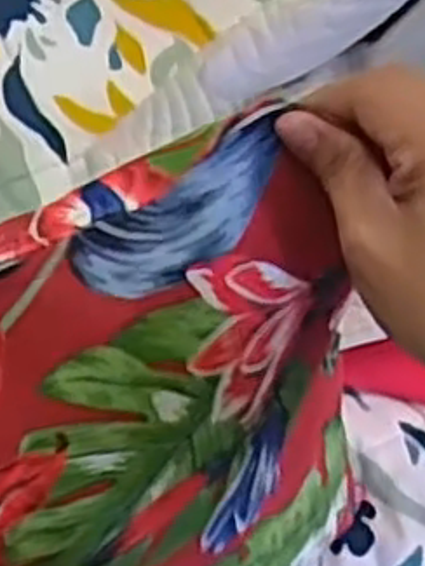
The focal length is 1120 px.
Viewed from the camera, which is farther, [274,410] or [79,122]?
[79,122]

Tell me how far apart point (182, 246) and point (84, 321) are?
1.72 inches

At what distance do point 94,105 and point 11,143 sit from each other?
2.76 inches

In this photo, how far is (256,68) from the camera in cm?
74.8

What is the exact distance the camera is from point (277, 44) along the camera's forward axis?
2.442 ft

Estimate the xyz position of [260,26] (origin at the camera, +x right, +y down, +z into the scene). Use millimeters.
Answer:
(32, -170, 742)

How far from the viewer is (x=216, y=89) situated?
2.484ft

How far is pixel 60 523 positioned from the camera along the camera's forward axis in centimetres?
41.4

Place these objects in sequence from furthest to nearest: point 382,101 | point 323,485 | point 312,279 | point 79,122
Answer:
1. point 79,122
2. point 323,485
3. point 312,279
4. point 382,101

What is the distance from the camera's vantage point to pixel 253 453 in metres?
0.473

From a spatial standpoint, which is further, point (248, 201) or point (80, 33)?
point (80, 33)

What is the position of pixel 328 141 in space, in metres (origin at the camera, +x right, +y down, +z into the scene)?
(0.040, -0.049, 0.396)

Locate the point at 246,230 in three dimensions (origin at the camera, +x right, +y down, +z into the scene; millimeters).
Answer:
(12, -19, 406)

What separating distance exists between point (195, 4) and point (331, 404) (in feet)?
1.387

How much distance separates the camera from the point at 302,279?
0.433 meters

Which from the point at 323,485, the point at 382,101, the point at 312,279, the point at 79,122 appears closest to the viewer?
the point at 382,101

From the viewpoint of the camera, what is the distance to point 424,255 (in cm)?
36.9

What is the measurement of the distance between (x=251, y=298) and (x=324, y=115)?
73 mm

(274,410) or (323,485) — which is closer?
(274,410)

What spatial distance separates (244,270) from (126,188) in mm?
54

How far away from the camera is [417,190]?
1.217 feet

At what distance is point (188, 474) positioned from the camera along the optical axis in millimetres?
447

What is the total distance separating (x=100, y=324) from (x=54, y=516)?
0.243ft
